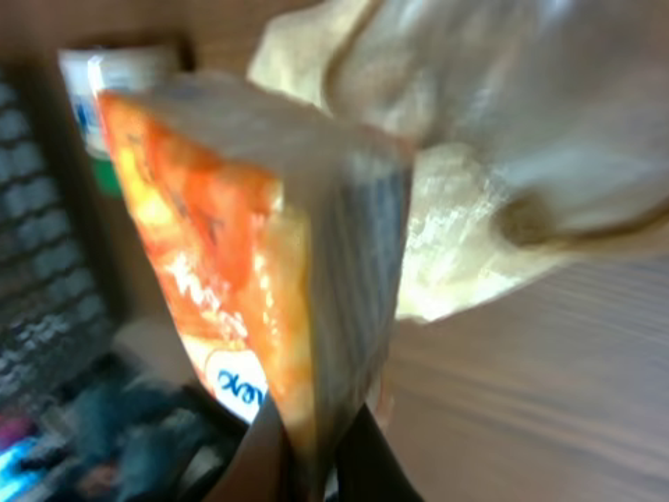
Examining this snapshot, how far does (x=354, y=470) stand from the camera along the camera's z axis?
2.51 inches

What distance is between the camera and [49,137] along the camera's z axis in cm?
45.2

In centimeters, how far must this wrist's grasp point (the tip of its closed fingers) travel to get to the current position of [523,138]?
12.5

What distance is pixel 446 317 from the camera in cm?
22.7

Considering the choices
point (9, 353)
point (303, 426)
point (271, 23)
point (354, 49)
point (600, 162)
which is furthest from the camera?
point (9, 353)

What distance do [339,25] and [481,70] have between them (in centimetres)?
6.9

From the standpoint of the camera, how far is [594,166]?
15.4cm

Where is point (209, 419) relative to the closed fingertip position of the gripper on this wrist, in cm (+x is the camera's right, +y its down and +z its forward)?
(-13.9, 15.5, 41.3)

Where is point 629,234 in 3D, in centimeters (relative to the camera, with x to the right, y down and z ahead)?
(10.2, -0.6, 15.6)

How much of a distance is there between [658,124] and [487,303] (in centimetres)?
9.8

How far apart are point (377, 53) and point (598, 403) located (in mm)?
175

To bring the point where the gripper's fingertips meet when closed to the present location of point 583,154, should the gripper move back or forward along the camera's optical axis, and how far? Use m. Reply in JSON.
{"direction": "forward", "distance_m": 0.059}

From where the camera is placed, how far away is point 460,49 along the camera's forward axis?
0.167 m

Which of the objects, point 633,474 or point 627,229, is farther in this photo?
point 633,474

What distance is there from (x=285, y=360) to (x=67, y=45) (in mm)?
437

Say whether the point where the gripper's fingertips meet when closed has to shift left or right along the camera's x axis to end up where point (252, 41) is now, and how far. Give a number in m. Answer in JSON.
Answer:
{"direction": "left", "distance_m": 0.042}

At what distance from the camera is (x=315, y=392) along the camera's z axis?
7.0 centimetres

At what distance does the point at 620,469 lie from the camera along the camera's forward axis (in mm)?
196

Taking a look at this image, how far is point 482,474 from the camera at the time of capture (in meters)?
0.258

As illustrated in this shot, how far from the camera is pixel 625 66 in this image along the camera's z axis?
0.449 feet

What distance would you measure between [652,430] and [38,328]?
0.541 meters

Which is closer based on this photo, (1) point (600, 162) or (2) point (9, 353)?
(1) point (600, 162)

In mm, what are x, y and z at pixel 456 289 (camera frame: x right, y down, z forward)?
(58, 18, 215)

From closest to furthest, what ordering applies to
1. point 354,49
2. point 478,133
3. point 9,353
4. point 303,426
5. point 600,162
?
1. point 303,426
2. point 600,162
3. point 478,133
4. point 354,49
5. point 9,353

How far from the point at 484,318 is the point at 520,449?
0.249 ft

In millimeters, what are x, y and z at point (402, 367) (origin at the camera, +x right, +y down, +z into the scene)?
(40, 69, 267)
